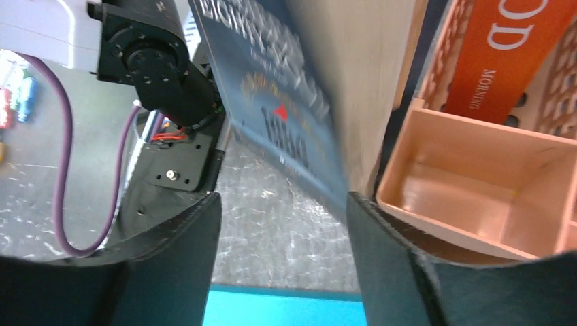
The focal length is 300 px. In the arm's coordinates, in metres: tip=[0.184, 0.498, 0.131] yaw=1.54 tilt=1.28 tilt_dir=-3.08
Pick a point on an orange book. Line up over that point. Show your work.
Orange book: at (516, 28)
Where the gripper would land: (326, 232)
Error right in the image ~ 0.119 m
Error up in the image ~ 0.073 m
Image right, in the arm's axes = (cos(yaw), sin(yaw)) = (cos(1.54), sin(1.54)) = (0.031, 1.000)
Image up, in the arm's axes = (-sin(yaw), cos(yaw)) = (-1.000, 0.031)
Move = error right * image right + error up * image up = 0.119 * (0.031, 1.000) + 0.073 * (-1.000, 0.031) = (-0.069, 0.121) m
Target = tip + move = (0.184, 0.498) + (-0.069, 0.121) = (0.115, 0.619) m
Distance to move = sqrt((-0.069)**2 + 0.121**2) = 0.139 m
Lined up already (within 0.02 m)? 0.139 >= 0.02, so no
